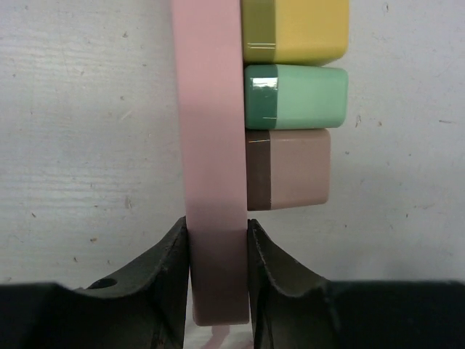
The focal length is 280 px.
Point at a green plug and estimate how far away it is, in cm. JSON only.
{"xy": [298, 97], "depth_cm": 11.9}
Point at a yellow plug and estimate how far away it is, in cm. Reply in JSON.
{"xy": [294, 30], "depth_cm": 11.2}
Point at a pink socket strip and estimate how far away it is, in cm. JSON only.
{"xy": [211, 109], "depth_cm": 11.3}
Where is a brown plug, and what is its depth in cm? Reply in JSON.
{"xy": [290, 167], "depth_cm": 13.7}
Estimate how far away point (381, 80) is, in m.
0.169
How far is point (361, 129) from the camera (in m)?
0.173
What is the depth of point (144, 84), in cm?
14.7
